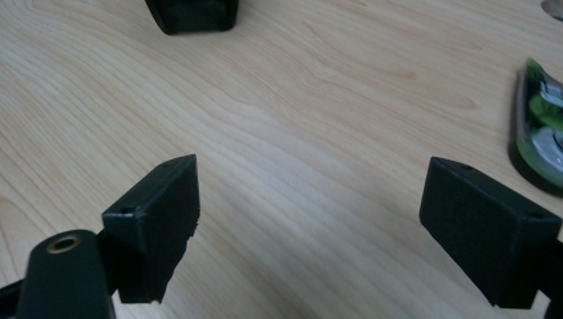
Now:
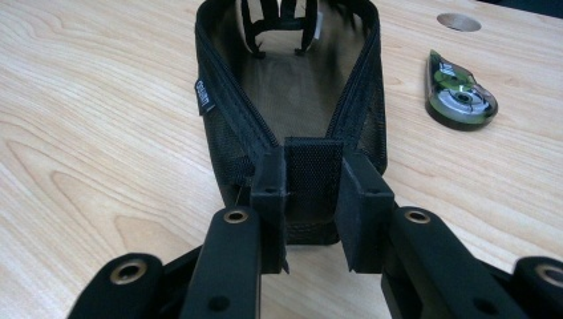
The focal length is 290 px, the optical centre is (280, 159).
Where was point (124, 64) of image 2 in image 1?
[118, 50]
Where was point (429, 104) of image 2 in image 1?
[515, 149]
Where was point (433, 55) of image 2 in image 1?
[532, 68]
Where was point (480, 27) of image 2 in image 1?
out of view
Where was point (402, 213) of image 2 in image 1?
on the gripper
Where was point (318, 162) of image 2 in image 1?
moved
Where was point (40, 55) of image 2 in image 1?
[29, 31]
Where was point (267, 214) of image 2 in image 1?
on the gripper
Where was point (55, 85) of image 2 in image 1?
[34, 74]
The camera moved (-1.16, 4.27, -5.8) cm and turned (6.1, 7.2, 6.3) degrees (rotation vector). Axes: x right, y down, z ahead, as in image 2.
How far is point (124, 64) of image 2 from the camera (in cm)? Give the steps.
In image 1: (118, 50)
Lens distortion: small
Corrected for the turn = (118, 50) rotated by (-6.1, -7.2, -6.3) degrees = (62, 98)
Disparity in x = 62 - 124 = -62 px
Pixels from centre = 62 - 280 = -218 px
Depth = (focal length × move right - pixels from centre × move ahead) / disparity = (290 × (-1.16) - (-218) × (-5.8)) / (-62) = (-336.4 - 1264.4) / (-62) = -1600.8 / (-62) = 25.8 cm
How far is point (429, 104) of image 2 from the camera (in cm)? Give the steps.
In image 1: (515, 149)
Lens distortion: small
Corrected for the turn = (515, 149) rotated by (-6.1, -7.2, -6.3) degrees = (459, 158)
Disparity in y = 158 - 104 = 54 px
Pixels from centre = 158 - 159 = -1 px
Depth = (focal length × move down - pixels from centre × move ahead) / disparity = (290 × 4.27 - (-1) × (-5.8)) / 54 = (1238.3 - 5.8) / 54 = 1232.5 / 54 = 22.8 cm
